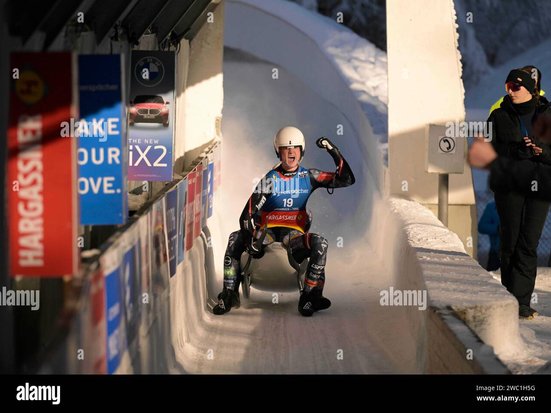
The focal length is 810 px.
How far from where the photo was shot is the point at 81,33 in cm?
549

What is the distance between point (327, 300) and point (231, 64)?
10.9 meters

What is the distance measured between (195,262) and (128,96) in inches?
70.0

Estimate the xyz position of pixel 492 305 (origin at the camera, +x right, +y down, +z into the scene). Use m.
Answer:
(1.23, 0.56, 4.61)

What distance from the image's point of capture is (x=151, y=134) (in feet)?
24.7

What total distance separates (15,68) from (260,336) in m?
3.49

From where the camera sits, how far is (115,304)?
3.60 meters

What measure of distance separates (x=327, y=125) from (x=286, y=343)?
9.60 meters

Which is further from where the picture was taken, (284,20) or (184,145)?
(284,20)

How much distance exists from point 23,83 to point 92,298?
0.89 m

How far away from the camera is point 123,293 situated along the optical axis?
378 cm

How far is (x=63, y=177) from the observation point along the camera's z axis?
326cm

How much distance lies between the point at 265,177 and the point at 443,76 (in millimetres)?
3493

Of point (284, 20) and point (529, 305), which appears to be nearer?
point (529, 305)

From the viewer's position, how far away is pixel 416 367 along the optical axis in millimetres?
5105

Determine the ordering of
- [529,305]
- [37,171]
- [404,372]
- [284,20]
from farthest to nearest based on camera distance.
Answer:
1. [284,20]
2. [529,305]
3. [404,372]
4. [37,171]

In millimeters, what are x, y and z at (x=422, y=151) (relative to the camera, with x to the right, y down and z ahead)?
(1726, -642, 9570)

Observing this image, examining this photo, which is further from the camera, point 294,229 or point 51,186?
point 294,229

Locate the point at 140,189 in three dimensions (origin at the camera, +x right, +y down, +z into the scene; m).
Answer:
(-1.50, -0.18, 9.01)

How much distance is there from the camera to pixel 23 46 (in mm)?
4325

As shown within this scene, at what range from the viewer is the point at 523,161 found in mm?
5101

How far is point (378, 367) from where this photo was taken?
5.36 m
